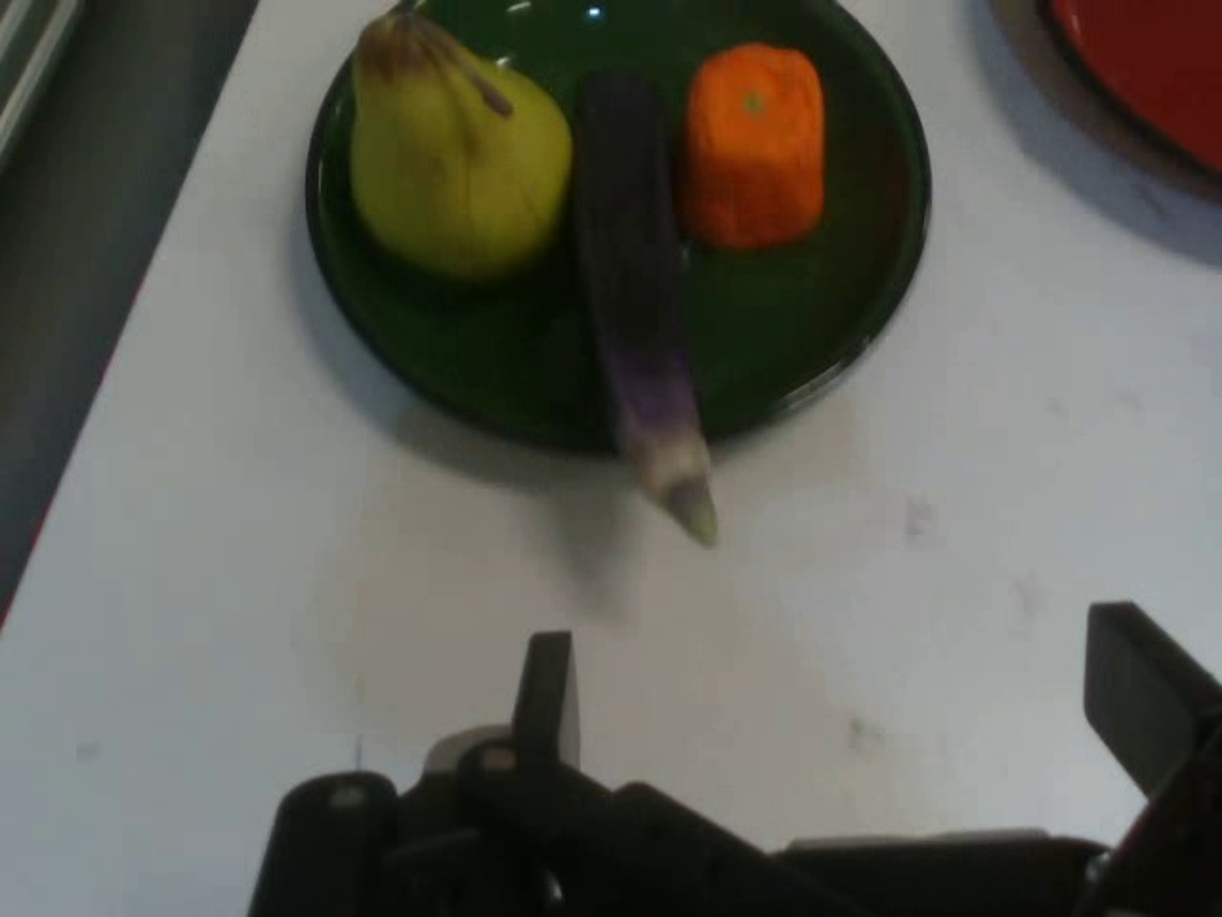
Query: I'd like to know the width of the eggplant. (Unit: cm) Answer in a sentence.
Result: From the image, the width of the eggplant is estimated at 2.9 cm.
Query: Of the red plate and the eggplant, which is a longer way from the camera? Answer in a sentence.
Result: From the camera's viewpoint, the farther of the red plate and the eggplant is the red plate.
